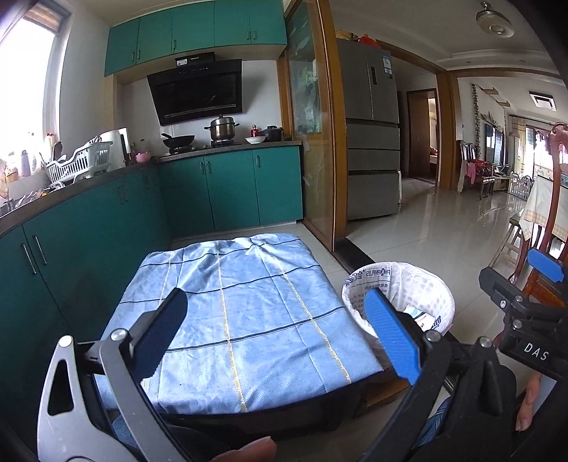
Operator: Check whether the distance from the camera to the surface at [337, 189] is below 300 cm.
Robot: yes
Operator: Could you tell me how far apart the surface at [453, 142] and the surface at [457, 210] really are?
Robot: 174 cm
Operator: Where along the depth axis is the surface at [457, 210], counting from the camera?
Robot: 221 cm
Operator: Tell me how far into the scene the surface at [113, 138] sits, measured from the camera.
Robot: 98 cm
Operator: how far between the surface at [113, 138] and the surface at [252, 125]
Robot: 152 cm
